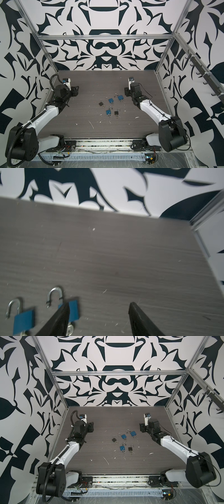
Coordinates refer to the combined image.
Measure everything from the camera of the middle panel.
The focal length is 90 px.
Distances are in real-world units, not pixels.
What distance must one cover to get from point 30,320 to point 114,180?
47.1cm

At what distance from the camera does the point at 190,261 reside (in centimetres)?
35.0

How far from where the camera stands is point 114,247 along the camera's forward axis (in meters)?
0.327

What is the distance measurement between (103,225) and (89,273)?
7.68 inches

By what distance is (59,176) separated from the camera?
347mm

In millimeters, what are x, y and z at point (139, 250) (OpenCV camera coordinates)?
(93, -5, 340)

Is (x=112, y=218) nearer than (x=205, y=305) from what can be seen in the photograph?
No

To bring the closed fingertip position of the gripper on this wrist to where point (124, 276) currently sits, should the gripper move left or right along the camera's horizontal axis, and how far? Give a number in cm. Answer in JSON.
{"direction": "right", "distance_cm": 4.8}

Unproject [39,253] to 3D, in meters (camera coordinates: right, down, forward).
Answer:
(-0.232, 0.005, 0.270)

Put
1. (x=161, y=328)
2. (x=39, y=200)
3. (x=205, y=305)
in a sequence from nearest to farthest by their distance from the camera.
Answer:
(x=161, y=328)
(x=205, y=305)
(x=39, y=200)

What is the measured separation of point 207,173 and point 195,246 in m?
0.221

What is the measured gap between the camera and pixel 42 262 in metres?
0.259

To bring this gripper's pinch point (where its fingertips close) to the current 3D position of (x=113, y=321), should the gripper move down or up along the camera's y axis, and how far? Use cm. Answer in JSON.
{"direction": "down", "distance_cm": 10.1}

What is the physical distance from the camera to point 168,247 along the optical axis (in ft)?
1.203

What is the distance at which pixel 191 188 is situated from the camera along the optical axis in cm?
38.5

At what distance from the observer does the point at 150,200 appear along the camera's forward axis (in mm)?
419

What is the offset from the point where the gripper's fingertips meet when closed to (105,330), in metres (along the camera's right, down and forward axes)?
(-0.002, 0.114, 0.116)

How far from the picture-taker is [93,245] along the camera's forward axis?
0.318 metres

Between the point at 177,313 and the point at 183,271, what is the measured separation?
123 millimetres

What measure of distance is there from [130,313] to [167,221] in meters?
0.448

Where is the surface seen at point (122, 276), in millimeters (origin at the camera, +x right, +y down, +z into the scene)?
(27, 68, 281)

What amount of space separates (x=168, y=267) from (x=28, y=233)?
19.22 inches

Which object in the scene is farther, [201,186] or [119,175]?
[201,186]

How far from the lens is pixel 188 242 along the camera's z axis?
39.4 centimetres

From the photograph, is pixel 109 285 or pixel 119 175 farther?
pixel 119 175

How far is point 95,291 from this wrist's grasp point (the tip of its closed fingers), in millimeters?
164

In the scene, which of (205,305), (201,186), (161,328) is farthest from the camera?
(201,186)
